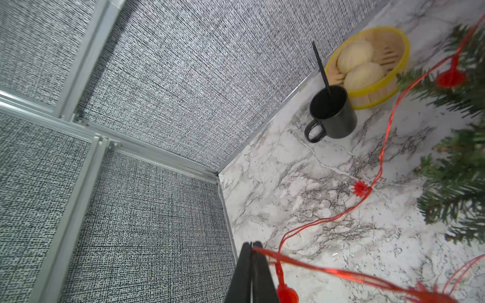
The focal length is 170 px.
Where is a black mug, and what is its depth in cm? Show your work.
Position in the image: (342, 124)
Endpoints: (324, 88), (332, 137)
Apparent size = sqrt((332 - 324)^2 + (137 - 88)^2) = 50 px
Actual size: about 10.9 cm
Depth = focal length * actual size / apparent size = 170 * 10.9 / 50 = 37.1 cm
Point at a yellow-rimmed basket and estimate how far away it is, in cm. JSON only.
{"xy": [389, 41], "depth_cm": 37.5}
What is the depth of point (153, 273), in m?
0.402
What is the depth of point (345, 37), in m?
0.521
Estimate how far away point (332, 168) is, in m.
0.404
